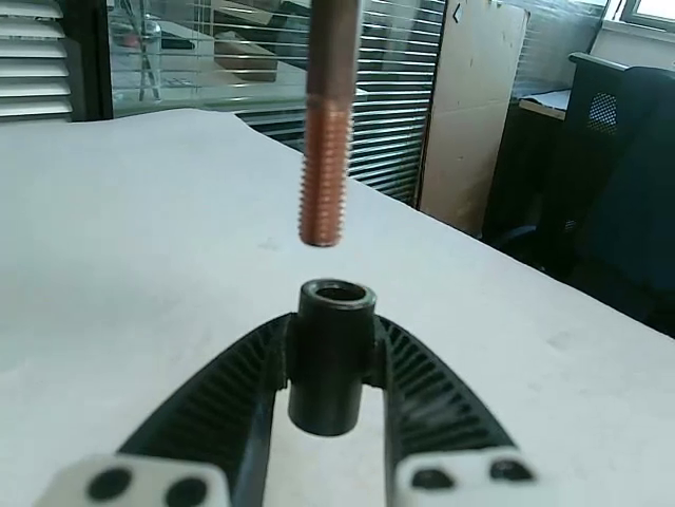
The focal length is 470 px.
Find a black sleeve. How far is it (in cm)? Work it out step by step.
Position in the image: (332, 349)
Endpoints: (323, 435), (337, 279)
Size in pixels = √((337 − 323)² + (435 − 279)²) = 157 px
True size ≈ 4.3 cm
Depth = focal length × true size ÷ size in pixels = 470 × 4.3 ÷ 157 = 12.9 cm
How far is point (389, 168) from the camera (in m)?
1.445
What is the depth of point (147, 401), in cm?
26.3
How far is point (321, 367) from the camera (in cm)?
12.4
